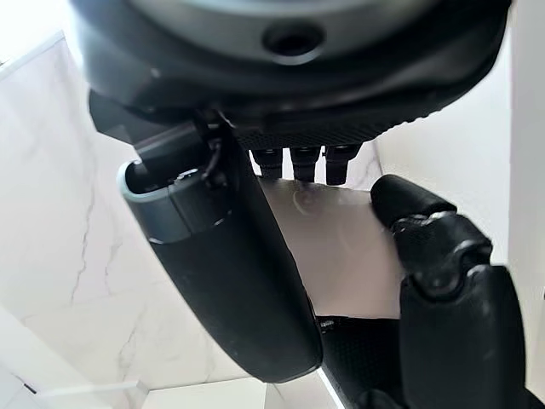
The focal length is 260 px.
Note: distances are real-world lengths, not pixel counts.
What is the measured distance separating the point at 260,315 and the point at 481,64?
8.4 centimetres

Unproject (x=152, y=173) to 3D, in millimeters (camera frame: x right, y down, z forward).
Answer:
(-29, -10, 63)

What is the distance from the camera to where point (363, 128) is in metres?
0.07

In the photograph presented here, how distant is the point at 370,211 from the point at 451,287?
0.05m

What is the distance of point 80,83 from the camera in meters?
0.70

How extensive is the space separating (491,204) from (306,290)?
30.2 cm

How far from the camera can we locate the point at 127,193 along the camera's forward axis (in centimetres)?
6.4

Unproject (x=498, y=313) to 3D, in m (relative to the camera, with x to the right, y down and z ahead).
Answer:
(0.083, 0.037, 0.093)

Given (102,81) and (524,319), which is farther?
(524,319)

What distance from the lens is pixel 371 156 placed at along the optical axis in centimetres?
75.1

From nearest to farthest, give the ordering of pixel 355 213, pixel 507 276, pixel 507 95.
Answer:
pixel 507 276 → pixel 355 213 → pixel 507 95

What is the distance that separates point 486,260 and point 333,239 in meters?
0.06

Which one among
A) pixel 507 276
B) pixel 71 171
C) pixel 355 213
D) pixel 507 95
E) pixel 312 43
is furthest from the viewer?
pixel 71 171

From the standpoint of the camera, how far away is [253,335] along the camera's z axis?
0.09 metres

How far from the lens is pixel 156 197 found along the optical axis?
0.204 ft

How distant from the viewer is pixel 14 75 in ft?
2.31

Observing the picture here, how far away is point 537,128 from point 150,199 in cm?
31.0

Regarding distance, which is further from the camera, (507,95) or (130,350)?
(130,350)

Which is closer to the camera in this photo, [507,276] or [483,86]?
[507,276]

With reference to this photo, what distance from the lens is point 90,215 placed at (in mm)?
818

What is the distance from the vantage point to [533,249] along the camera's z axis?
10.82 inches

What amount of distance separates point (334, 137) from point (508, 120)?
0.26 m

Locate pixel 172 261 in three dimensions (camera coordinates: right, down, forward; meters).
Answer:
(-0.027, 0.013, 0.070)
